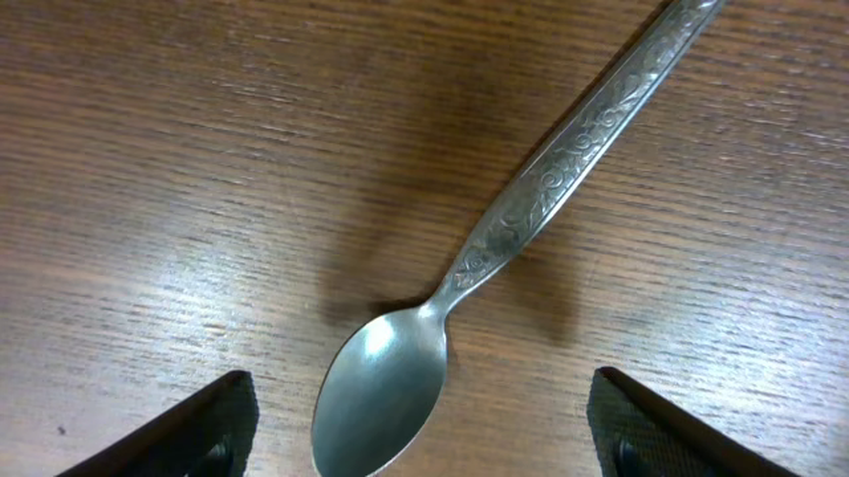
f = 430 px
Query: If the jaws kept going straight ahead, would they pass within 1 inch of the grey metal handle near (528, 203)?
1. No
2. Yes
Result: 1. No
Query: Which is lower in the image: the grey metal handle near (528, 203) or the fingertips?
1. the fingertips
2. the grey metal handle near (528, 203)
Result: 1. the fingertips
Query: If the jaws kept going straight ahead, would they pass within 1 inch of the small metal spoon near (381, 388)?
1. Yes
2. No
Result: 1. Yes
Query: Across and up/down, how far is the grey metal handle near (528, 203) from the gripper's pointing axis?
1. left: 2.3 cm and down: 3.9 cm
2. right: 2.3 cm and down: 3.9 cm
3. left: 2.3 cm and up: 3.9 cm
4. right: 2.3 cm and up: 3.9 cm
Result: 4. right: 2.3 cm and up: 3.9 cm
